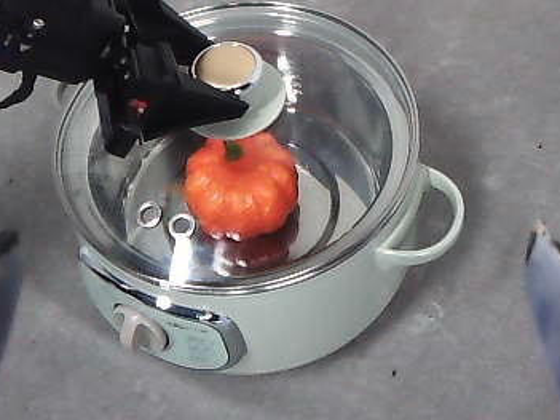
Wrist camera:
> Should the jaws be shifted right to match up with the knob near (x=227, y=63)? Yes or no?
No.
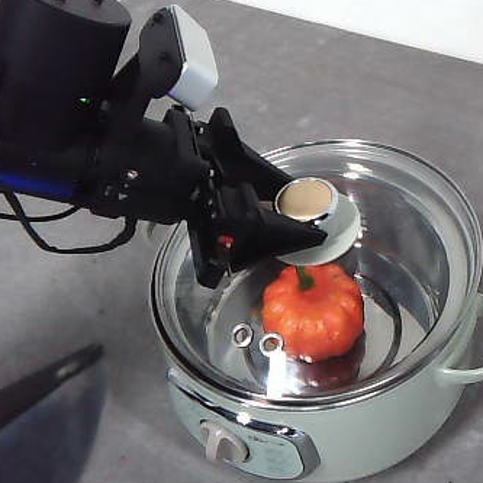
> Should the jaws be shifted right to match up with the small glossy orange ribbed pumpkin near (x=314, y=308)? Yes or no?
No.
